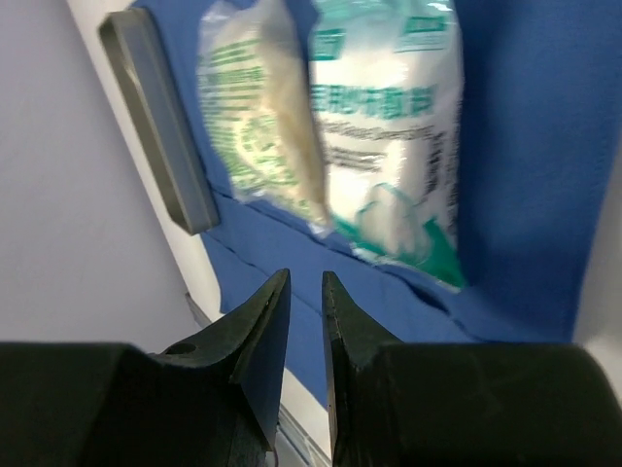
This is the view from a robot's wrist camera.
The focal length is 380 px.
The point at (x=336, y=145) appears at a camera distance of 0.132 metres.
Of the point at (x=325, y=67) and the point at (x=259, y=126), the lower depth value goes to the point at (x=325, y=67).
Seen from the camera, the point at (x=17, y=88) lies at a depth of 0.617 metres.
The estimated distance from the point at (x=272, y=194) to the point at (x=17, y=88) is 0.667 metres.
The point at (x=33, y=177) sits 0.657 metres from the camera.
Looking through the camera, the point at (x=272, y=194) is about 0.195 metres away.
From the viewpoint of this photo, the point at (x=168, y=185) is 0.419 metres away.
